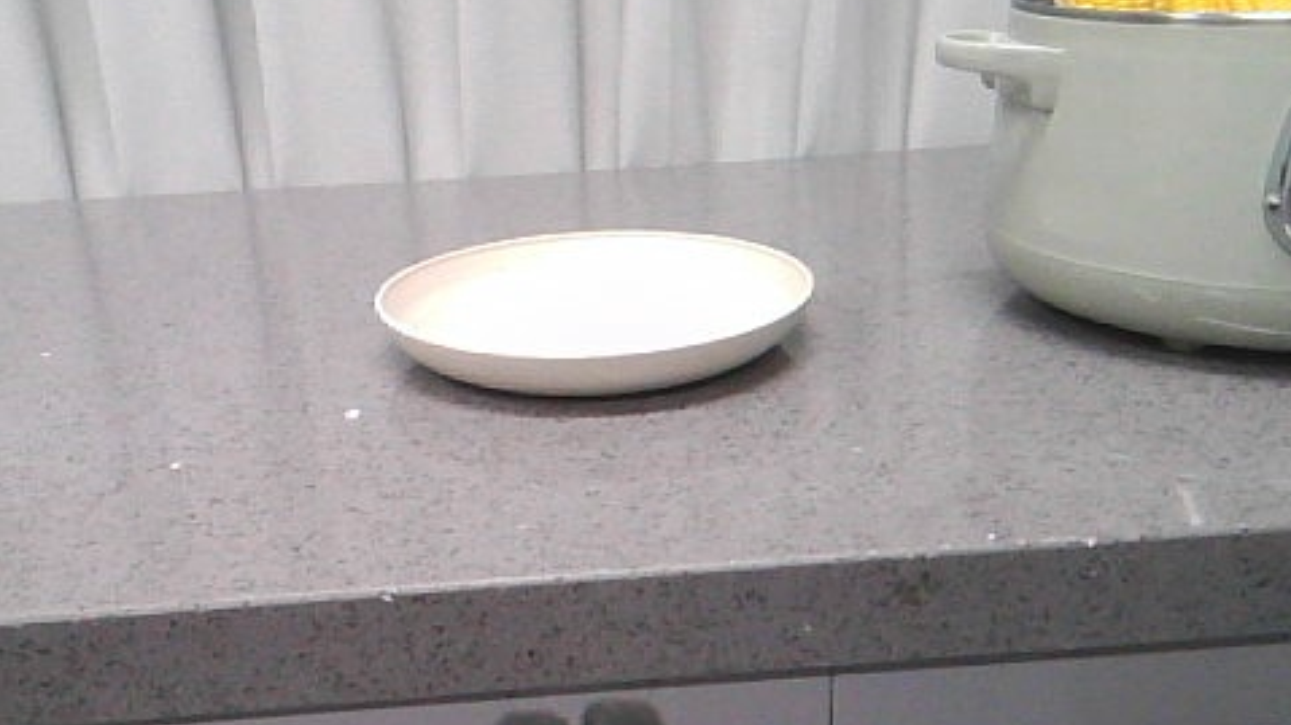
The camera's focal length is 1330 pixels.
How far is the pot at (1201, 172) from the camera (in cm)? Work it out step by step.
Real size ≈ 12.6 cm
Edge pixels: (1191, 344), (1211, 13)
Size in the image = sqrt((1211 - 1191)^2 + (344 - 13)^2) = 332 px
Distance = focal length * real size / size in the image = 1330 * 12.6 / 332 = 50.5 cm
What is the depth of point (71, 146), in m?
0.989
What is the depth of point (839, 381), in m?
0.553
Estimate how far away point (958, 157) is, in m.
0.968
